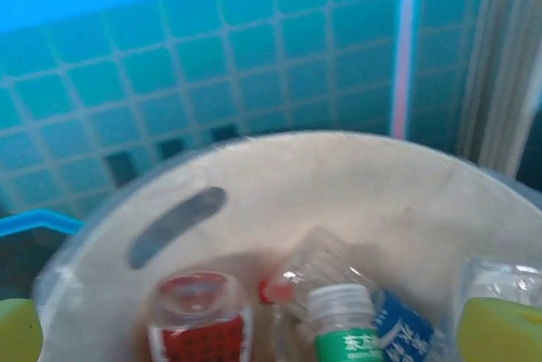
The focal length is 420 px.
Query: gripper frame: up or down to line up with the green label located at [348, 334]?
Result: down
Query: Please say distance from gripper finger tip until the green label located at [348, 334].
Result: 7.3 inches
